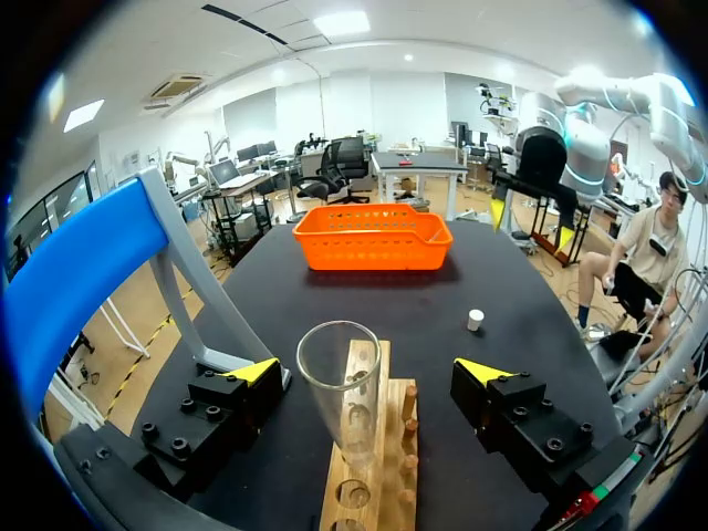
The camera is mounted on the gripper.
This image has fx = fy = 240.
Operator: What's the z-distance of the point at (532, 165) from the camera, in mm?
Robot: About 240 millimetres.
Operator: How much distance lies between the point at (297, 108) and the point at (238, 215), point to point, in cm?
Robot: Just about 353.2 centimetres.
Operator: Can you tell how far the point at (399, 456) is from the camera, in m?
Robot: It's roughly 0.170 metres from the lens.
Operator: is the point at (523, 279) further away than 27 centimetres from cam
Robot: Yes.
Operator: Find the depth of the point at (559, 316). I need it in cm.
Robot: Around 30.7 centimetres.
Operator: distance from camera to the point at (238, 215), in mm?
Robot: Roughly 2379 millimetres from the viewpoint.
